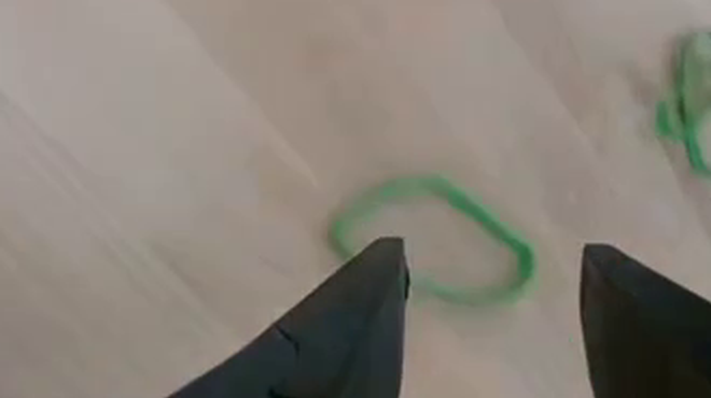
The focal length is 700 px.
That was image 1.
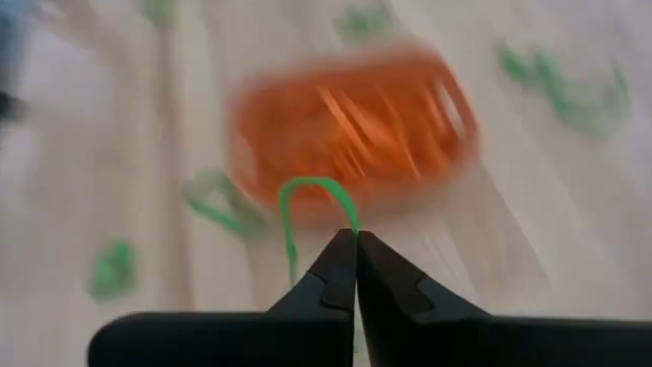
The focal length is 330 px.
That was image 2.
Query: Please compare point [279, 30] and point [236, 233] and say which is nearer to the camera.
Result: Looks like point [236, 233].
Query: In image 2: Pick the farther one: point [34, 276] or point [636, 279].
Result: Point [34, 276] is more distant.
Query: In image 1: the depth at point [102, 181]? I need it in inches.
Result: About 7.0 in.
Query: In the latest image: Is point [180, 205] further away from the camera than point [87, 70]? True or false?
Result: false
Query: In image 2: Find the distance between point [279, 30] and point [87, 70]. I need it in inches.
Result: My estimate is 8.3 in.
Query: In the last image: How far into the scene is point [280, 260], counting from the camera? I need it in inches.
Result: About 9.4 in from the camera.
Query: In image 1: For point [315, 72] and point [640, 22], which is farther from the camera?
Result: That would be point [640, 22].
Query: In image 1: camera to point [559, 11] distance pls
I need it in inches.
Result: I'd say 10.0 in.
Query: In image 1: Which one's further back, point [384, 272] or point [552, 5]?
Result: point [552, 5]
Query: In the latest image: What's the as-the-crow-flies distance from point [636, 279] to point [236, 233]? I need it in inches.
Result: Approximately 10.6 in.
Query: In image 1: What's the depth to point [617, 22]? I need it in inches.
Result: The depth is 10.7 in.
